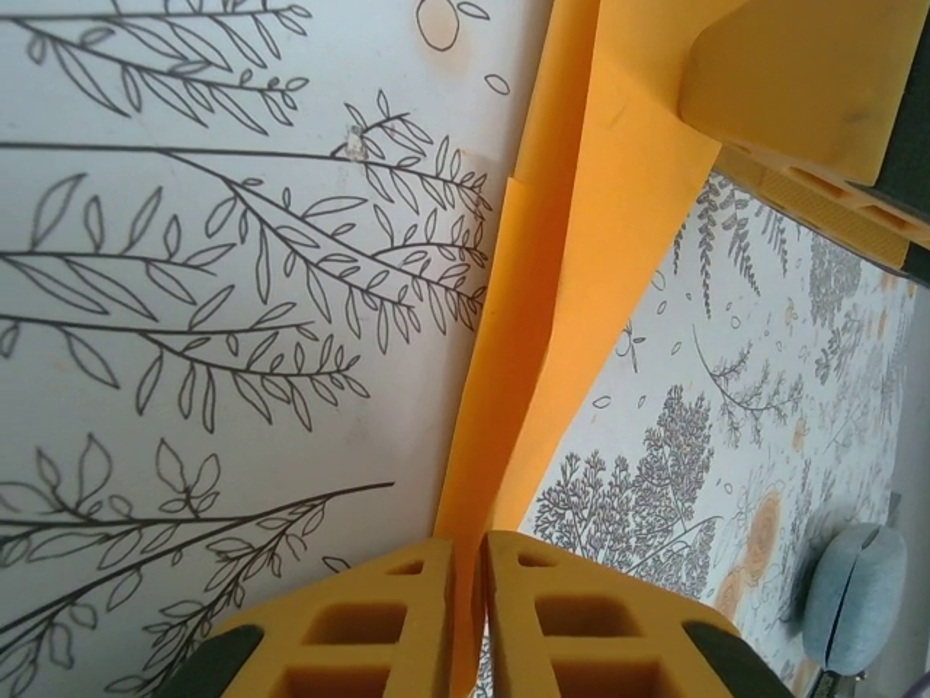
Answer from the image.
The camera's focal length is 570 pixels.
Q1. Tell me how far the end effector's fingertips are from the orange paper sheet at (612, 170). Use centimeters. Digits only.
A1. 7.3

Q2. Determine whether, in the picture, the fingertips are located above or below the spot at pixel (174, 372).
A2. below

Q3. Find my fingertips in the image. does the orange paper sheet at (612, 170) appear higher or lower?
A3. higher

